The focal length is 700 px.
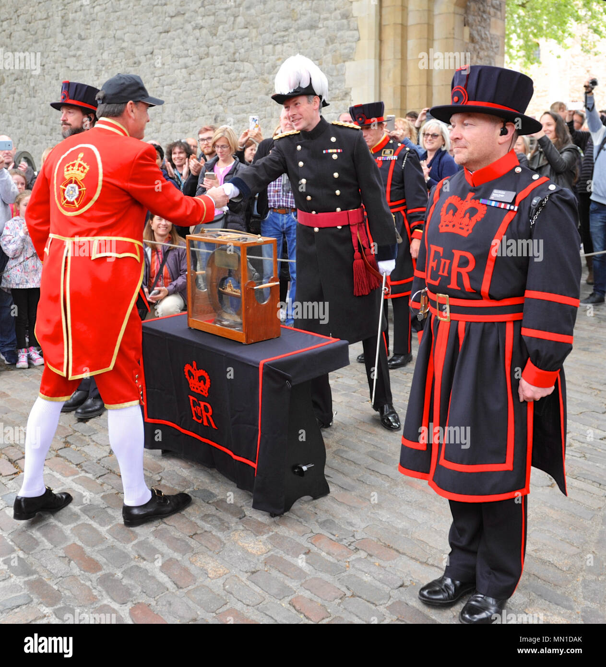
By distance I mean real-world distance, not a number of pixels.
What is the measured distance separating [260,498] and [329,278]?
149 centimetres

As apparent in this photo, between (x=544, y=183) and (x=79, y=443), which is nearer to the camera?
(x=544, y=183)

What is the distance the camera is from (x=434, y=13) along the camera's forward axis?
38.4 ft

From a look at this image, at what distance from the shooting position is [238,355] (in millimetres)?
3418

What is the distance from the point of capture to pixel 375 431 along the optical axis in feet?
15.4

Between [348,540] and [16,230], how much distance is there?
14.3 feet

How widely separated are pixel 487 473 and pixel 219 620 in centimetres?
120

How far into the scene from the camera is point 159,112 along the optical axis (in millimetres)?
17094

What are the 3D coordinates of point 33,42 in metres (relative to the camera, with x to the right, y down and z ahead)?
(-7.97, -8.60, 20.69)

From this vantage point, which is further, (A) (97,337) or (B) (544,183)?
(A) (97,337)

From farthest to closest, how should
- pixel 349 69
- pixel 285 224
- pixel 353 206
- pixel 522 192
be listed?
pixel 349 69 → pixel 285 224 → pixel 353 206 → pixel 522 192

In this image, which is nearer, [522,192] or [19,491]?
[522,192]

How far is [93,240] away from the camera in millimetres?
3148

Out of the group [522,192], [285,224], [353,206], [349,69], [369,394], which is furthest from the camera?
[349,69]

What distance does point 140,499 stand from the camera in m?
3.49

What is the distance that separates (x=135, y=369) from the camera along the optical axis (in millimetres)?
3414

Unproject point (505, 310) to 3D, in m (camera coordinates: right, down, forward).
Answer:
(0.72, -0.08, 2.48)

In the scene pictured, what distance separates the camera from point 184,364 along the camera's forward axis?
12.5 ft

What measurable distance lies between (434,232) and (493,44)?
1247 cm

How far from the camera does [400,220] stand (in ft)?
19.7

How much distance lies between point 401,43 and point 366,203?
28.8 ft

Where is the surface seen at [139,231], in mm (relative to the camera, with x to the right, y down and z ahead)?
(-773, -483, 3311)

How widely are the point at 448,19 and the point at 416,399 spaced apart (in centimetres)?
1053
